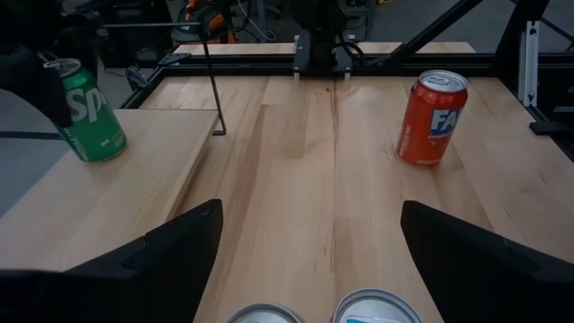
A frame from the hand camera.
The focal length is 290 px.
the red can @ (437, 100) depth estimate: 343 mm
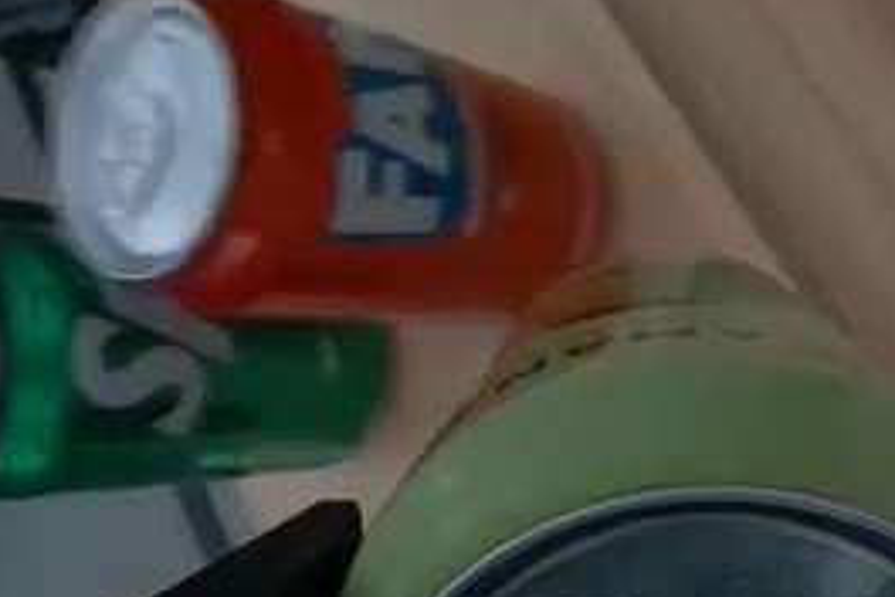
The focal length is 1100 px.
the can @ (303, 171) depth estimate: 198 mm
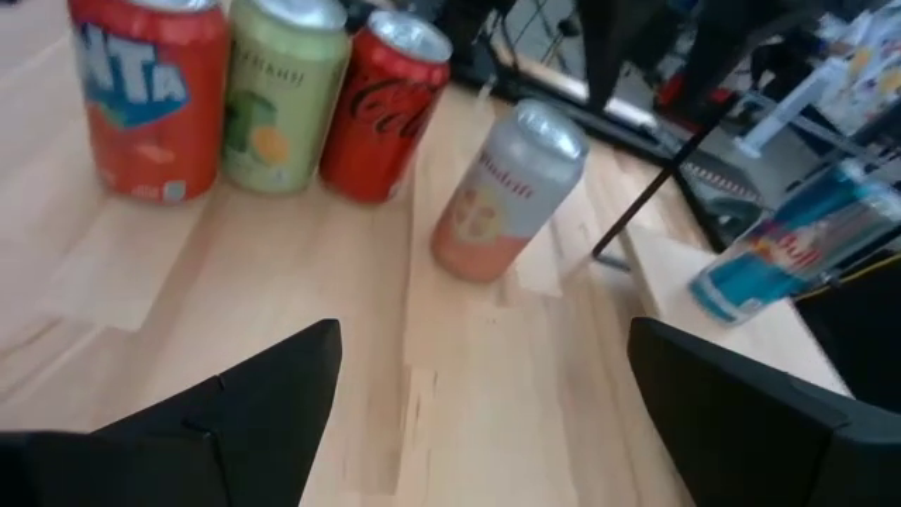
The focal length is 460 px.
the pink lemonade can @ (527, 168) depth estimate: 274 mm
